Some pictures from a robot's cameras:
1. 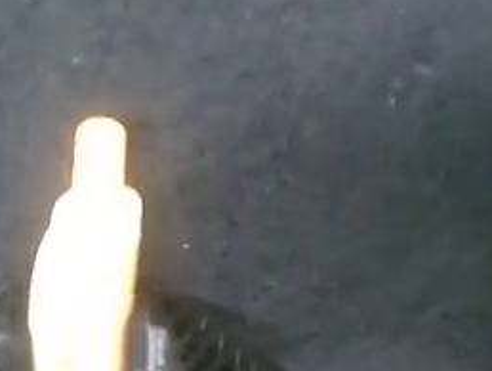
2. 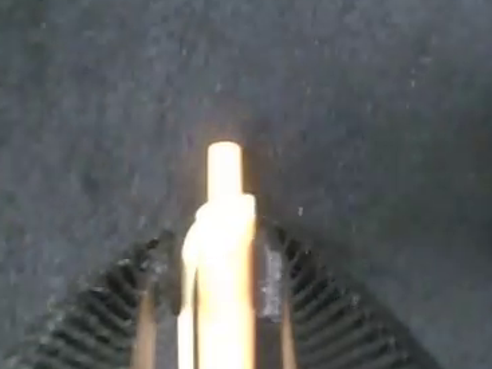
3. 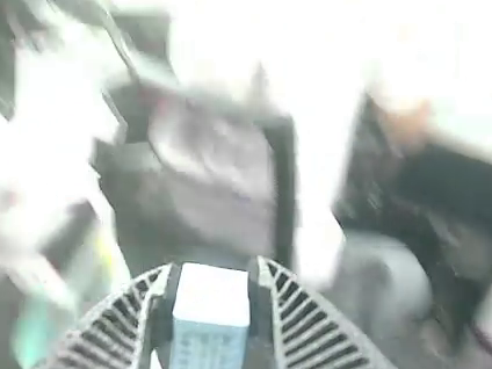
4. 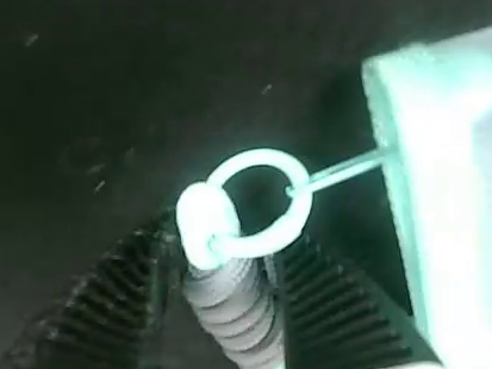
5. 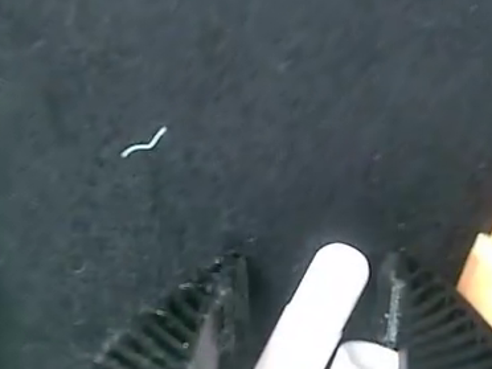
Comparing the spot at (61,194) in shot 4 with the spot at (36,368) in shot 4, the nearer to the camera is the spot at (36,368) in shot 4.
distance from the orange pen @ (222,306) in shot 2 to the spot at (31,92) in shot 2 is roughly 57 mm
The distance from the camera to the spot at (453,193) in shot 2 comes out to 125 mm.
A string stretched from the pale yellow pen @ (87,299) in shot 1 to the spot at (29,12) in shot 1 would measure 41 mm.
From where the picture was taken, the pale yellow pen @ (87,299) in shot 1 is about 122 mm away.
